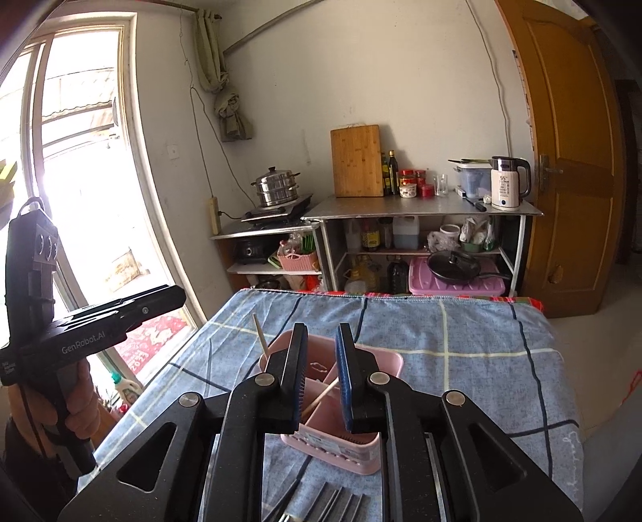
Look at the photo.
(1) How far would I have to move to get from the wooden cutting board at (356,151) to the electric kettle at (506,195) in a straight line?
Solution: Estimated: 88 cm.
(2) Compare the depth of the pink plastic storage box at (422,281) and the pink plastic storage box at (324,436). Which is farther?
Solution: That would be the pink plastic storage box at (422,281).
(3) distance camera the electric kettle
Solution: Looks like 81 cm.
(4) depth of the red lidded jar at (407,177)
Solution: That's 128 cm.
